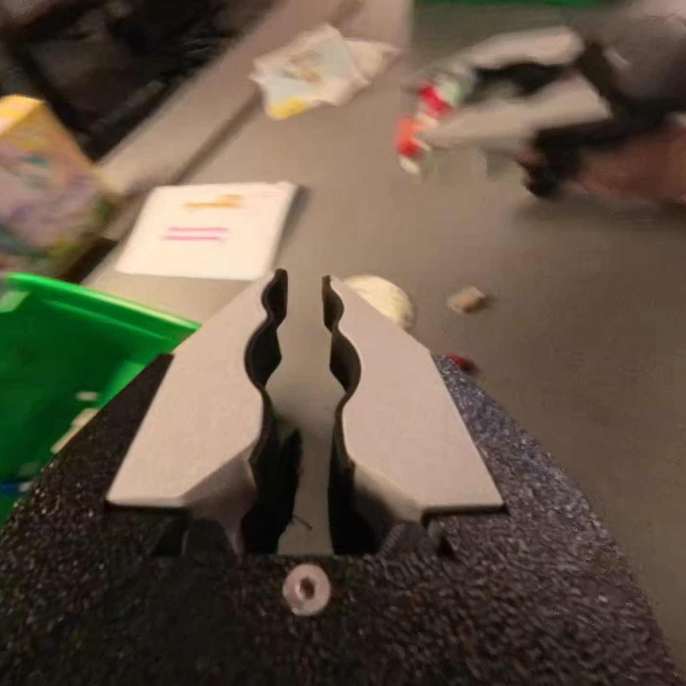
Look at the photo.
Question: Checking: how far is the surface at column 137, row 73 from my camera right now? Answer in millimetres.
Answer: 2501 millimeters

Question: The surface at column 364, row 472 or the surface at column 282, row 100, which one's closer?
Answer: the surface at column 364, row 472

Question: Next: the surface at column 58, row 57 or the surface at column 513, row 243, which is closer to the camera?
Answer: the surface at column 513, row 243

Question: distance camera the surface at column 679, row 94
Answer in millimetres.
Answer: 221 millimeters

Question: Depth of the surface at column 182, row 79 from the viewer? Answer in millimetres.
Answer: 2260 millimeters

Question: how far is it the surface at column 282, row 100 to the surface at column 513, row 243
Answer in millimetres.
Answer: 371 millimeters

